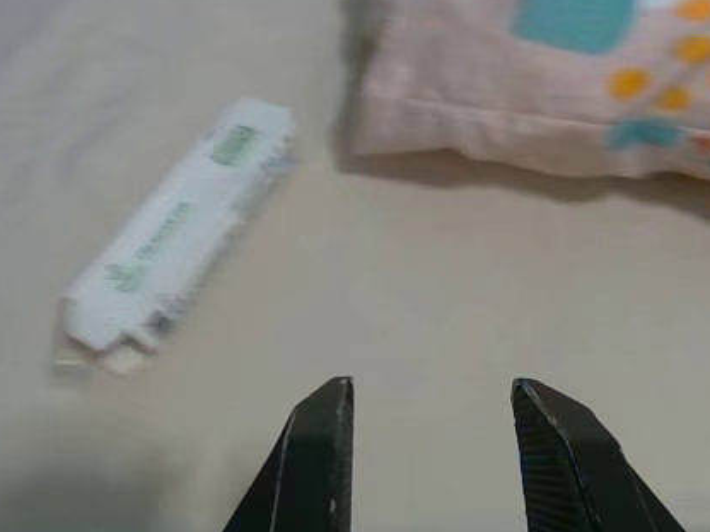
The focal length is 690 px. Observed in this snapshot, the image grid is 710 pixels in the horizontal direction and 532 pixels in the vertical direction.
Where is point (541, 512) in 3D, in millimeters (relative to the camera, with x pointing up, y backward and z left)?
(-34, -91, -25)

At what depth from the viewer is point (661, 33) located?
0.31 meters

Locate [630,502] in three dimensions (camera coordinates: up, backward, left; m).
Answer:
(-0.027, -0.076, -0.031)

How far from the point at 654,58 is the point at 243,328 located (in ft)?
0.75

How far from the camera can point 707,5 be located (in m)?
0.31

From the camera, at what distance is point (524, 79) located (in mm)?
323

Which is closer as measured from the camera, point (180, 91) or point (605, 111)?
point (605, 111)

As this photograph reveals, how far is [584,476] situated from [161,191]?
0.30m

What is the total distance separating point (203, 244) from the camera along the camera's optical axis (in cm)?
33.2

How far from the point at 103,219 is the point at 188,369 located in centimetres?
9.7

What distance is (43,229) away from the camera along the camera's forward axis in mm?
362

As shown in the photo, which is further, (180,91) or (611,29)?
(180,91)

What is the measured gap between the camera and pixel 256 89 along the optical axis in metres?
0.40

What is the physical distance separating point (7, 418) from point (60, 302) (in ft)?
0.20

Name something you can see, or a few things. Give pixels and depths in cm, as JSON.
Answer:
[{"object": "pink pillow", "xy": [651, 28], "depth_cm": 31.3}, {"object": "packet", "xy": [174, 234], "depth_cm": 33.3}]

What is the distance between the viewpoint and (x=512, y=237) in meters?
0.36

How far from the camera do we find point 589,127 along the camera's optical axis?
1.065ft
